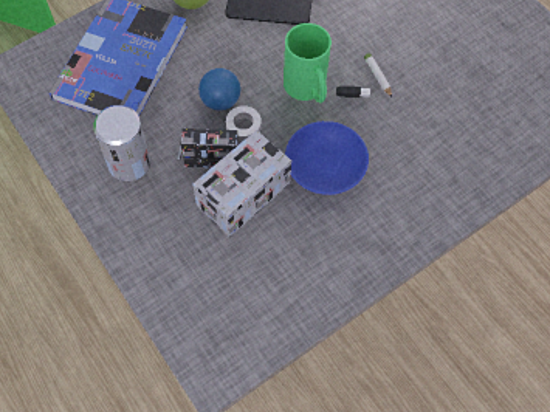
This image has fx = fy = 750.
(1) If I'm looking through this camera, how far away is the box at pixel column 206, row 146?
(A) 74 cm
(B) 109 cm
(C) 51 cm
Solution: B
(2) Which of these is closer to the viewer: the phone at pixel column 268, row 5 or the can at pixel column 123, row 143?
(A) the phone
(B) the can
Solution: B
(3) How far does the camera sit from point column 130, row 68?
(A) 120 cm
(B) 249 cm
(C) 514 cm
Solution: A
